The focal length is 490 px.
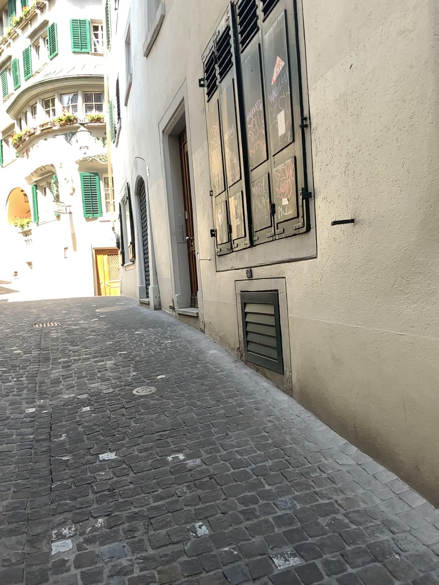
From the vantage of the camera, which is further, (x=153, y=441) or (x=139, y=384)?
(x=139, y=384)

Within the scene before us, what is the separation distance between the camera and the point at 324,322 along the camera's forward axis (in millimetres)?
2945

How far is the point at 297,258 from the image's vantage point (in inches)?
128

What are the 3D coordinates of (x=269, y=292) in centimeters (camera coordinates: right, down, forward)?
(38, 1, 379)

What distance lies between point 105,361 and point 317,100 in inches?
126

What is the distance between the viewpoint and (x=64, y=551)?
80.0 inches

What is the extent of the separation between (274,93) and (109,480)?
8.71ft

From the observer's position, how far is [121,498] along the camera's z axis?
238 cm

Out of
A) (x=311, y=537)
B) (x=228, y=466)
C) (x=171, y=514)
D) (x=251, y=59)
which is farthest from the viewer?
(x=251, y=59)

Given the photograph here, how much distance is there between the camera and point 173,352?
16.2ft

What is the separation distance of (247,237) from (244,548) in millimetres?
2601

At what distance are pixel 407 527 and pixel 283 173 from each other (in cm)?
221

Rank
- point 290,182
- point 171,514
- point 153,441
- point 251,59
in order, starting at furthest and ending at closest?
point 251,59
point 290,182
point 153,441
point 171,514

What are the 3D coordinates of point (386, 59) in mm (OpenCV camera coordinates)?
(734, -1023, 2158)

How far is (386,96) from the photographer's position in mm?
2176

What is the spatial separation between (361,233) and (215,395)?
1773mm

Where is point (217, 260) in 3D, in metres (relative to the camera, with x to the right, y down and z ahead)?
(-0.03, -0.31, 4.98)

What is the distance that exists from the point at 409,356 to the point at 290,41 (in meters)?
2.11

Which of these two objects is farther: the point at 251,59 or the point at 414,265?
the point at 251,59

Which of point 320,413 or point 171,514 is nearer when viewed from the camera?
point 171,514

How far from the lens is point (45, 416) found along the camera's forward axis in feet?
11.5

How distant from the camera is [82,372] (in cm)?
452

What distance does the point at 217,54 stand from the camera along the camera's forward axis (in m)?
4.53
